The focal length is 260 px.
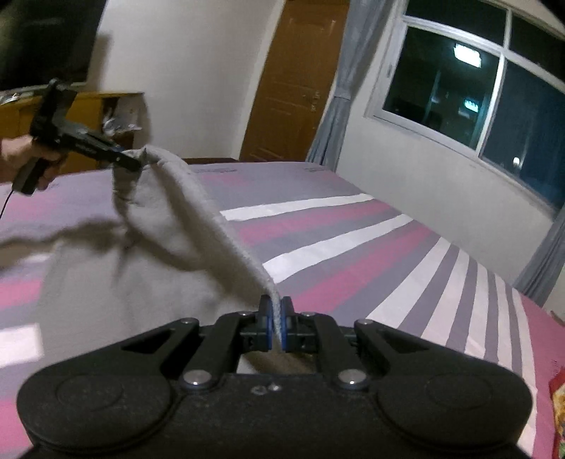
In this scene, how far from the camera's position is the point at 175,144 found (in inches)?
80.24

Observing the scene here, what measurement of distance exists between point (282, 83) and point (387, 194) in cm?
134.6

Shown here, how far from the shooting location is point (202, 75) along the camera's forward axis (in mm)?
1830

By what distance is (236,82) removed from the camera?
208.7 cm

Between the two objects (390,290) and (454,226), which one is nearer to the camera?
(390,290)

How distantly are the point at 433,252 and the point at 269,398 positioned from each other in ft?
2.999

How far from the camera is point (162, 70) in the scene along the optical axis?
158.2 centimetres

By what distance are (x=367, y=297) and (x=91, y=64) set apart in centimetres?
207.4

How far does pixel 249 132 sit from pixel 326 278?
2.245 metres

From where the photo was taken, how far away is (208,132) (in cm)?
220.4

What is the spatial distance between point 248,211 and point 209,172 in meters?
0.293

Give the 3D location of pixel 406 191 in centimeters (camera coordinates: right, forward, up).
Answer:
(90.9, 166.3, 31.9)

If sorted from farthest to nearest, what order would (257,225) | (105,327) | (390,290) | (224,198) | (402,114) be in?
(402,114)
(224,198)
(257,225)
(390,290)
(105,327)

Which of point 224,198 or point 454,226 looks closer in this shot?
point 224,198

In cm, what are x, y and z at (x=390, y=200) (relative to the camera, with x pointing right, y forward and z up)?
(81.2, 175.5, 26.4)

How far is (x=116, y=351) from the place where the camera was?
59 mm

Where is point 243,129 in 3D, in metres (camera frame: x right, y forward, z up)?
(-0.328, 2.438, 1.060)

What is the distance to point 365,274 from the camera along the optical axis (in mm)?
563

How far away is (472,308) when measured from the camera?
0.540 metres

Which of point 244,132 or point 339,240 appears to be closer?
point 339,240

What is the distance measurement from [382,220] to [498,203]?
3.662 feet

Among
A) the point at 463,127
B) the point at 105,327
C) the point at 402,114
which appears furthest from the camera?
the point at 402,114

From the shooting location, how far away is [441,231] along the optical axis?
154.8cm
